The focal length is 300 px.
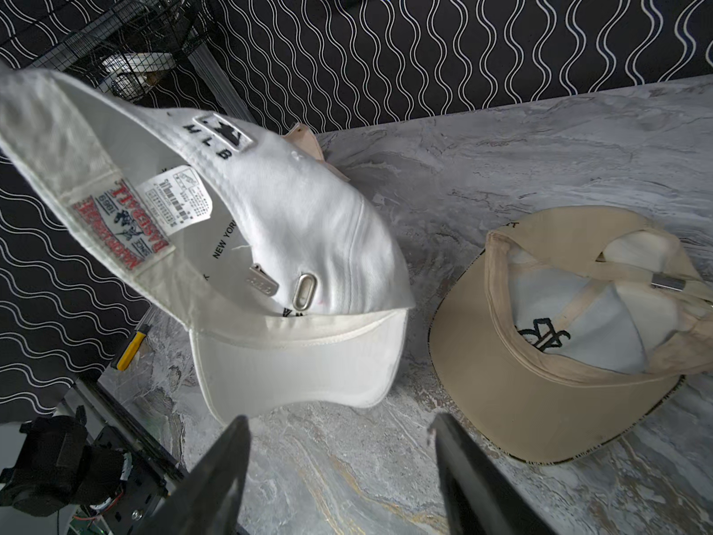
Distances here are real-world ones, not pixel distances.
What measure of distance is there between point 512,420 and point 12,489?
0.534 metres

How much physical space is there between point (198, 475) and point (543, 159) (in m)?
0.546

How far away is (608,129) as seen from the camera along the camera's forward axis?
44.8cm

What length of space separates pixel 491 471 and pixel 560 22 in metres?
0.627

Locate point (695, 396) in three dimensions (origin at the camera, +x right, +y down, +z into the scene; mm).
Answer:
(292, 103, 271)

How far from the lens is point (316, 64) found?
67.6 centimetres

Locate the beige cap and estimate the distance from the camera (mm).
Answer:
[532,394], 308 mm

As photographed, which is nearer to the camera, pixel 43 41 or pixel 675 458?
pixel 675 458

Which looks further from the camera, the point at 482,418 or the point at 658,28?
the point at 658,28

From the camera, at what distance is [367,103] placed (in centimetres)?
69.9

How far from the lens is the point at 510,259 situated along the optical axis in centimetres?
39.2

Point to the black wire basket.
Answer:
[134,59]

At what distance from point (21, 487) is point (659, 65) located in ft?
3.203

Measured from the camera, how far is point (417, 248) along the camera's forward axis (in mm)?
466

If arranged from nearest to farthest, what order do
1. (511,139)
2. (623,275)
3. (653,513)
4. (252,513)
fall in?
1. (653,513)
2. (623,275)
3. (252,513)
4. (511,139)

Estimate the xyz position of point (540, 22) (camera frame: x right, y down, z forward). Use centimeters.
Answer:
(29.0, -36.1, 47.5)

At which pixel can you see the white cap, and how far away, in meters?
(301, 198), 0.185 meters

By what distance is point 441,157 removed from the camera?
0.554m

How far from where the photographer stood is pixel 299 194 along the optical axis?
185 millimetres

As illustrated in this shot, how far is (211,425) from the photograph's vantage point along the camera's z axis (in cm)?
43.4
